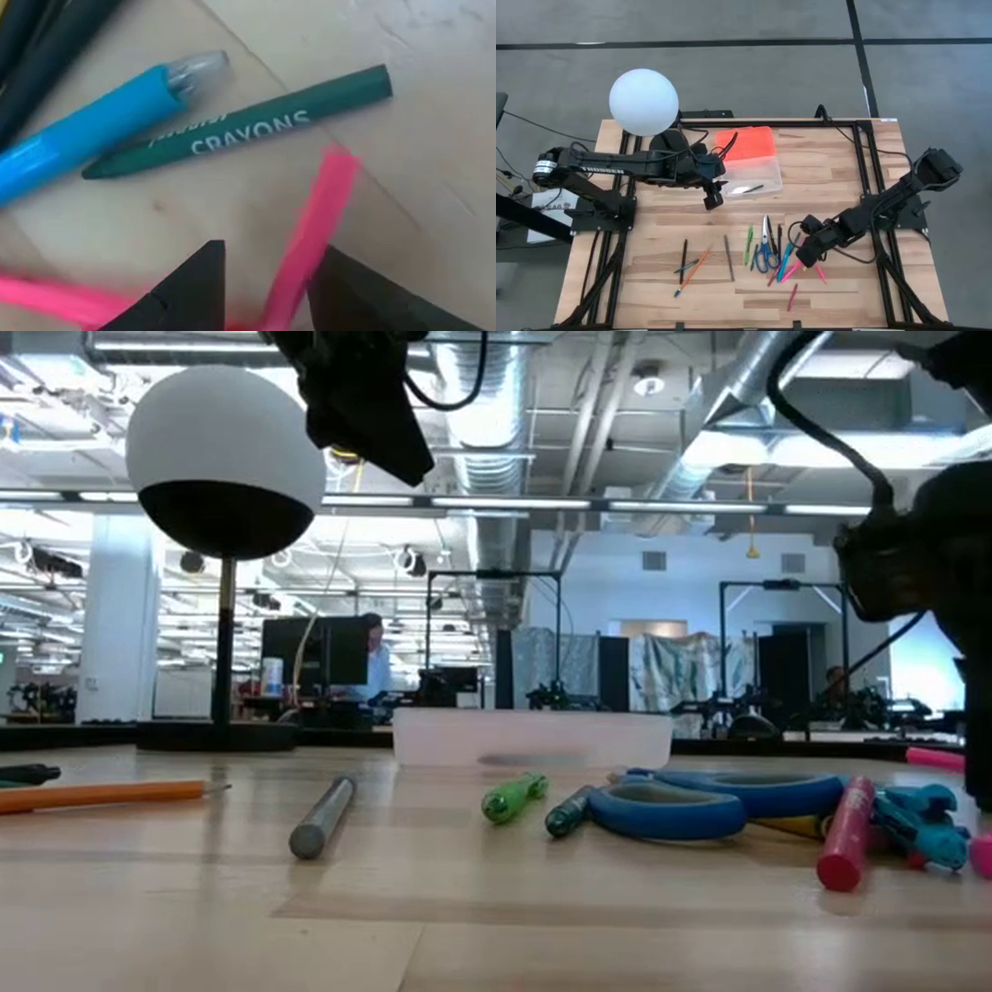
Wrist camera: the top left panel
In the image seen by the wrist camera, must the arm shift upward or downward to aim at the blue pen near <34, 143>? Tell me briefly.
Up, in the image.
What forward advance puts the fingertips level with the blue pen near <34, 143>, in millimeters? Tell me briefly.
Approximately 22 mm.
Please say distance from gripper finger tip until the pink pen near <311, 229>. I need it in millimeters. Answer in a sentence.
Distance is 15 mm.
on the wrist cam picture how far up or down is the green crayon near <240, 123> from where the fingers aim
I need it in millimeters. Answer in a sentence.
Jog 33 mm up.
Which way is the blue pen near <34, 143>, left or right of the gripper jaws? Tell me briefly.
Left for the blue pen near <34, 143>.
